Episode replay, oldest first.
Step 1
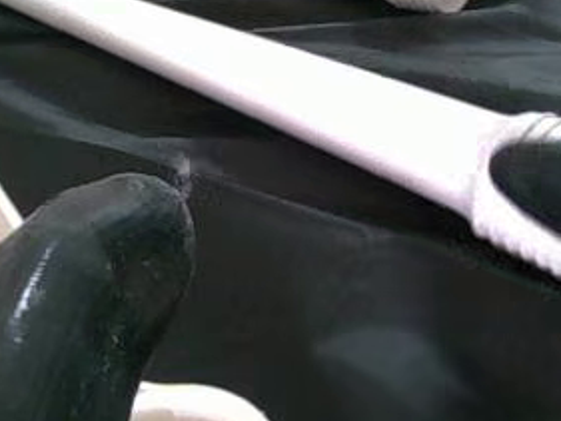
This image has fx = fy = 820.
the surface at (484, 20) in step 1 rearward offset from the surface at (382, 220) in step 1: 5in
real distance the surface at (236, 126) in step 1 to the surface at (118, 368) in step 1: 10in
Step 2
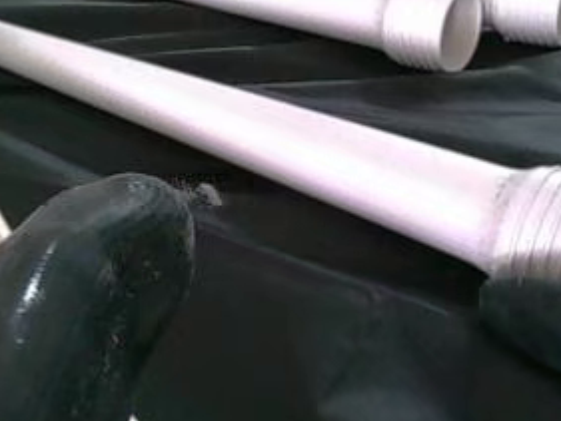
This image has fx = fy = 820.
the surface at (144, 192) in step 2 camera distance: 3in
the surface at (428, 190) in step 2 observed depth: 11in
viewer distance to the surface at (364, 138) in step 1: 11in
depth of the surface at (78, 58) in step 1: 15in
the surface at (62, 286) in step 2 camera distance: 3in
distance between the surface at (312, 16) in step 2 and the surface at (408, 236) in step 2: 7in
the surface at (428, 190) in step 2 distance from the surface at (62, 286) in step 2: 9in
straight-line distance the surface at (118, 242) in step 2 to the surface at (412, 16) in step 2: 14in
